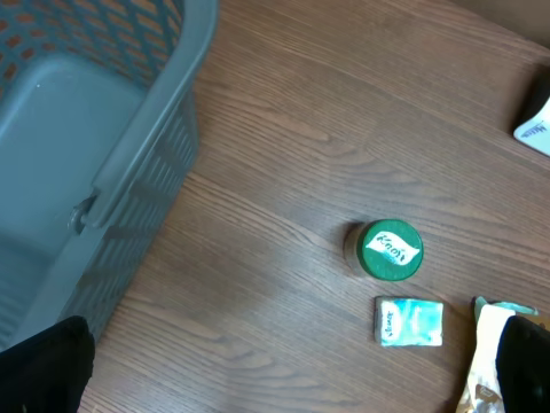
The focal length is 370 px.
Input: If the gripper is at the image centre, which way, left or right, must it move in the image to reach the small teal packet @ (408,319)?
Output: Right
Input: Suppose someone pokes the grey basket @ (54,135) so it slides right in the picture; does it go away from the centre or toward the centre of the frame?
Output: Toward the centre
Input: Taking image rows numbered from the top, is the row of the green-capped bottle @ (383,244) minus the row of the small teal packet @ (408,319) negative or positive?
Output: Negative
